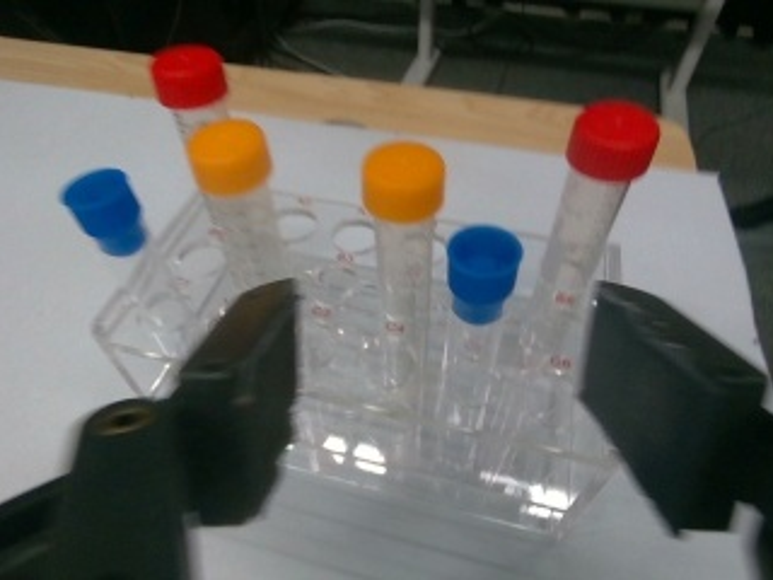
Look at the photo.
- Give an estimate of the distance between the red cap @ (614, 141) and the orange-capped tube @ (404, 165). Measure in centimeters. Reply in plain English.
- The distance is about 5.1 centimeters.
